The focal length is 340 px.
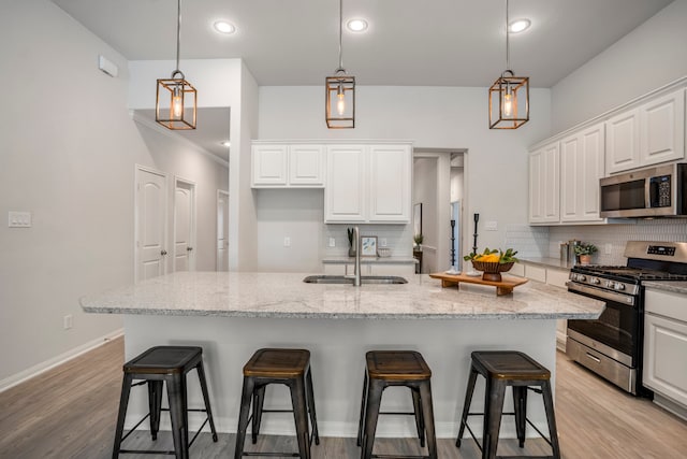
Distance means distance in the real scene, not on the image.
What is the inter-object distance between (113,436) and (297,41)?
140 inches

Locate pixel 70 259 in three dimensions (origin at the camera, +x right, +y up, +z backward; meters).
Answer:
(-2.53, -0.28, -3.18)

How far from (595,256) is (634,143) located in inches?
53.3

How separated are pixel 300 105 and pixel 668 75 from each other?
3.72 meters

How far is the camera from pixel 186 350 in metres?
1.84

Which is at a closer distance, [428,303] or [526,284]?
[428,303]

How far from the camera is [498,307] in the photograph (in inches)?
63.2

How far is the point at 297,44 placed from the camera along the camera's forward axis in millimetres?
3539

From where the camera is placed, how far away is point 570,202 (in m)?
3.65

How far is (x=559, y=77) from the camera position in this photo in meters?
4.26

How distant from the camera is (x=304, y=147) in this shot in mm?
4176

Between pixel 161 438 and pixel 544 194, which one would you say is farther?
pixel 544 194

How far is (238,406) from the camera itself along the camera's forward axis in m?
2.03

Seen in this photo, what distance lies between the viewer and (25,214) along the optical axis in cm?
274

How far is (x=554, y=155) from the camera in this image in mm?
3934

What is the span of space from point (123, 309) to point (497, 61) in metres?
4.20

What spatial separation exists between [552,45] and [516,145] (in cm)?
128

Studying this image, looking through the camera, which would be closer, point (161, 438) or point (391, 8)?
point (161, 438)

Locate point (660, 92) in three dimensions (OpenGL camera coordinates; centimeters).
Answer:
(243, 104, -263)

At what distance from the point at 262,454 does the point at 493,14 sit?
3.68m

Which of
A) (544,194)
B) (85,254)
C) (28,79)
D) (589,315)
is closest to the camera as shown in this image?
(589,315)

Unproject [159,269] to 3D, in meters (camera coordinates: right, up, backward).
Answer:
(-2.44, -0.53, -4.56)

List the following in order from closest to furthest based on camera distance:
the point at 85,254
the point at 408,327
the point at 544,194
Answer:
the point at 408,327, the point at 85,254, the point at 544,194
